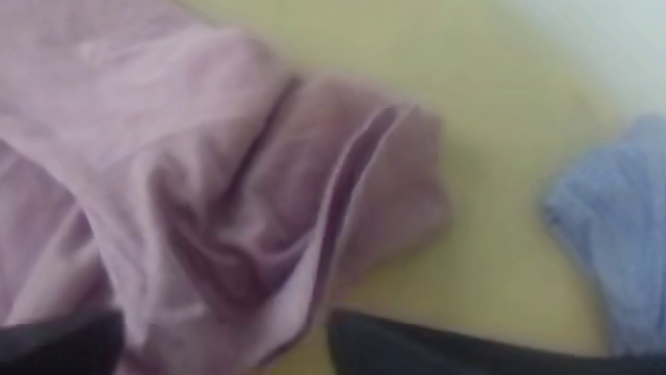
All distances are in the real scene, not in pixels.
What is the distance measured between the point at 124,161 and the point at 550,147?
25.0 centimetres

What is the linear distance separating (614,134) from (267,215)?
31.2 centimetres

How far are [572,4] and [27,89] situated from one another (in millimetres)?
549

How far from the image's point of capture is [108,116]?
169mm

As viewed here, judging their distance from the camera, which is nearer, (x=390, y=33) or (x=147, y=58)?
(x=147, y=58)

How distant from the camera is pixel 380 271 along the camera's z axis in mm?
190

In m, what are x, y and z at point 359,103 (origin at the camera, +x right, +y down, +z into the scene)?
(0.012, -0.035, 0.191)

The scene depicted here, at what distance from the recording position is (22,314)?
0.413ft

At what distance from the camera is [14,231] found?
0.14 metres

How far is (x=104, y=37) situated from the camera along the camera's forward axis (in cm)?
19.3

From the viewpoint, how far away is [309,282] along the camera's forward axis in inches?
5.35

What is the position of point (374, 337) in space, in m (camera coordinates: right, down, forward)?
(0.008, 0.028, 0.083)

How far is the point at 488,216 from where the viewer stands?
22.8 cm

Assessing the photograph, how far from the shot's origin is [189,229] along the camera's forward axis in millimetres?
133

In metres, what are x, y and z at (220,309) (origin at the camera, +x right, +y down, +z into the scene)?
(-0.031, 0.035, 0.126)

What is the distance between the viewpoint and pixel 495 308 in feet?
0.67

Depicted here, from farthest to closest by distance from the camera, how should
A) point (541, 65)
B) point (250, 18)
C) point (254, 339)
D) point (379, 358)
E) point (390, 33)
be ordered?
point (541, 65)
point (390, 33)
point (250, 18)
point (254, 339)
point (379, 358)

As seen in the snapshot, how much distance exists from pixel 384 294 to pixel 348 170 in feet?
0.18

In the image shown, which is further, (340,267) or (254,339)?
(340,267)

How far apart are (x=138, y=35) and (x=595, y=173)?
25.8 centimetres

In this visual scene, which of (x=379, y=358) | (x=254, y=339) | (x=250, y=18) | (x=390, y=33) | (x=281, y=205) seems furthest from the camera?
(x=390, y=33)

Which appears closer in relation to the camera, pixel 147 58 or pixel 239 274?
pixel 239 274

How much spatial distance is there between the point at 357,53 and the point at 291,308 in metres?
0.16
